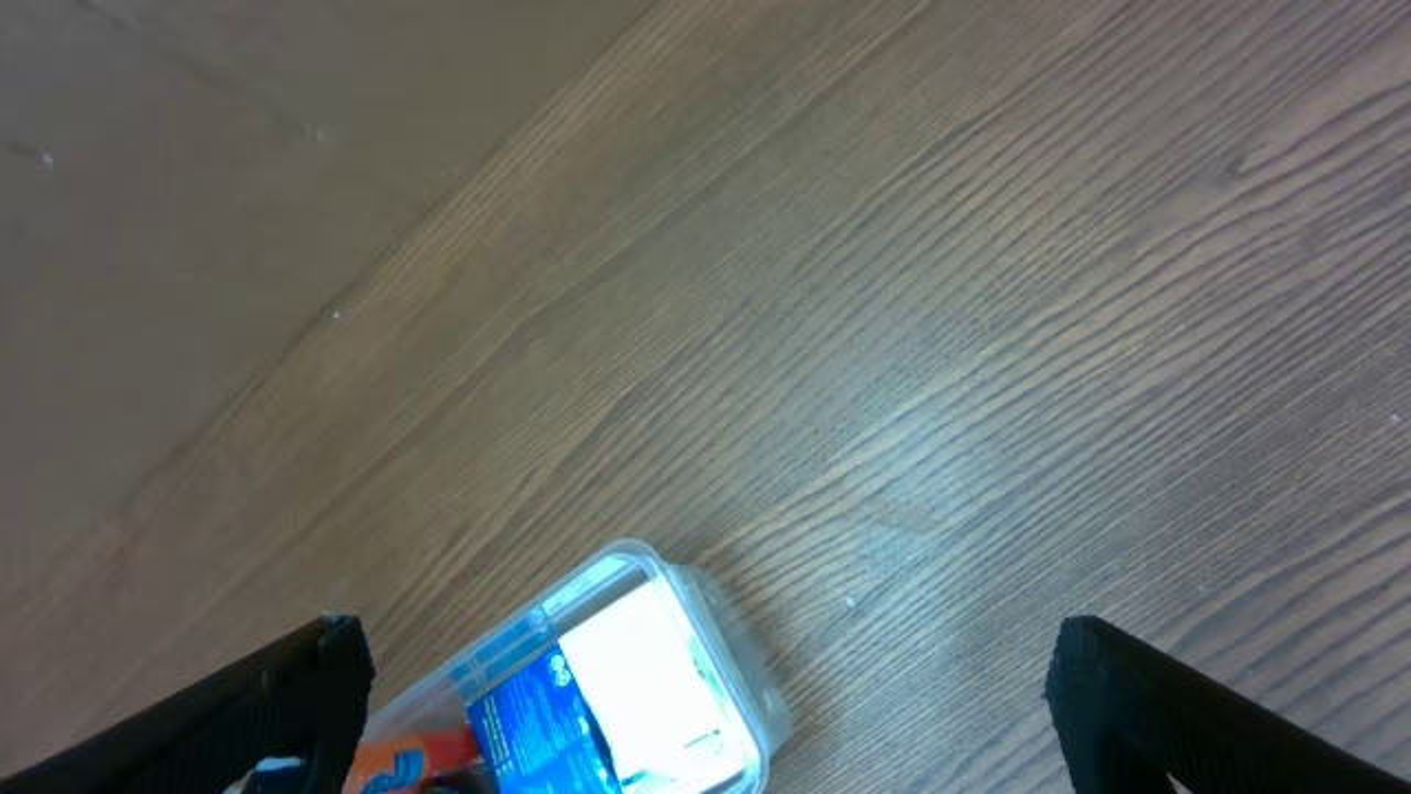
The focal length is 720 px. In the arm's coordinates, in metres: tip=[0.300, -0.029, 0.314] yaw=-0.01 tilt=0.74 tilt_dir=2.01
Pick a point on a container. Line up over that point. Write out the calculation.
Container: pixel (697, 629)
Going straight down, the gripper lands at: (919, 585)
Gap right in the image ~ -0.114 m
Gap up in the image ~ -0.024 m
Image right, in the arm's axes = (cos(yaw), sin(yaw)) = (cos(-0.01), sin(-0.01)) = (1.000, -0.010)
Image up, in the arm's axes = (-sin(yaw), cos(yaw)) = (0.010, 1.000)
Move = gap right * image right + gap up * image up = -0.114 * (1.000, -0.010) + (-0.024) * (0.010, 1.000) = (-0.114, -0.023) m
Target = tip + move = (0.300, -0.029) + (-0.114, -0.023) = (0.186, -0.052) m
Distance to move = sqrt((-0.114)**2 + (-0.023)**2) = 0.116 m
Lined up before the move (within 0.02 m)? 0.116 >= 0.02, so no
